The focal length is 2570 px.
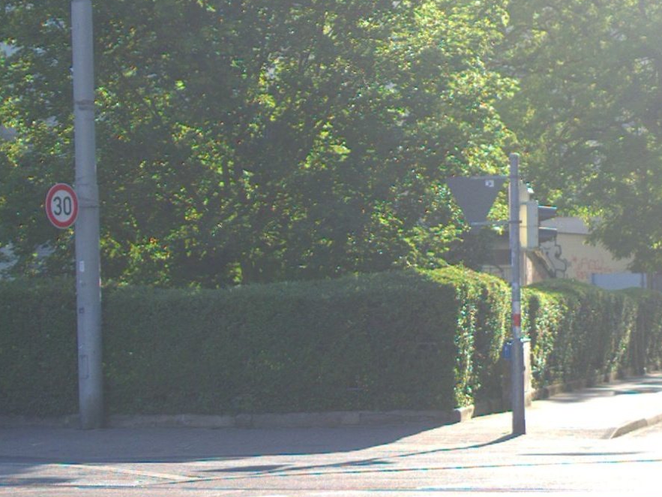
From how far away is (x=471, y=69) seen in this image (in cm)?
3939

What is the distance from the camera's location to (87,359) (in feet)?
115

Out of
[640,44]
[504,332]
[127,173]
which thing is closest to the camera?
[504,332]

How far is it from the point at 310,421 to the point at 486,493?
1271cm

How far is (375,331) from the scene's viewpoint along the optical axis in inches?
1336

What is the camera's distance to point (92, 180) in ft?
129

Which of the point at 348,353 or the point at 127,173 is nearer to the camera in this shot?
the point at 348,353

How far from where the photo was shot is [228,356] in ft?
111

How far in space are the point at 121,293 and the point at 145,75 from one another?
577 cm

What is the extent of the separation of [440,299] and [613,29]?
129ft

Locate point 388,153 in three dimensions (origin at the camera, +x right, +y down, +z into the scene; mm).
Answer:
(889, -1439, 39346)

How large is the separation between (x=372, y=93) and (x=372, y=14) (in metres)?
1.57

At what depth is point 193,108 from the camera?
38471 mm

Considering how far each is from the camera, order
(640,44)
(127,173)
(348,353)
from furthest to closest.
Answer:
(640,44)
(127,173)
(348,353)

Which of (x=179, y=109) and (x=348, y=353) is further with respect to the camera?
(x=179, y=109)

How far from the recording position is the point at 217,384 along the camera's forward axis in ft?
112

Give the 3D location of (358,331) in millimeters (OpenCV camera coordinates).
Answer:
(364, 1087, 33851)

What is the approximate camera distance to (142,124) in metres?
39.6

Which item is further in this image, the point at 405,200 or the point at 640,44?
the point at 640,44

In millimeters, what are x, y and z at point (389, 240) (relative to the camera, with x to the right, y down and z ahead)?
(882, -116, 38564)

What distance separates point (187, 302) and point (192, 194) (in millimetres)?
8077

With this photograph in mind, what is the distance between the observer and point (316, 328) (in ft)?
111

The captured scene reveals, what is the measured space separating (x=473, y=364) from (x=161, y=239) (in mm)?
7155
